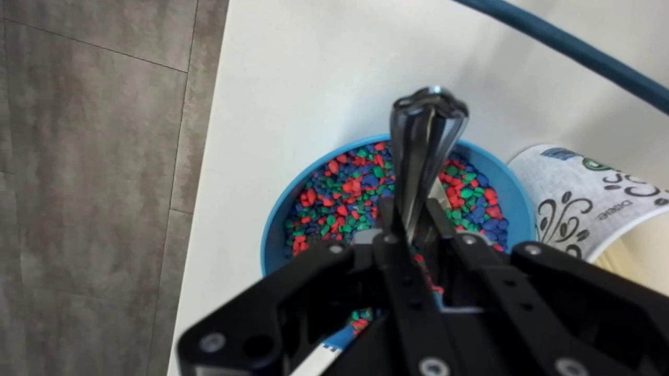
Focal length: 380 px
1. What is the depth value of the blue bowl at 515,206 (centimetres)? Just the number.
24.0
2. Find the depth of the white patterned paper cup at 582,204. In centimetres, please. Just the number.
21.1
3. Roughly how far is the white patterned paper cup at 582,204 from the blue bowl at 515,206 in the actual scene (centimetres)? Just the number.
3.7
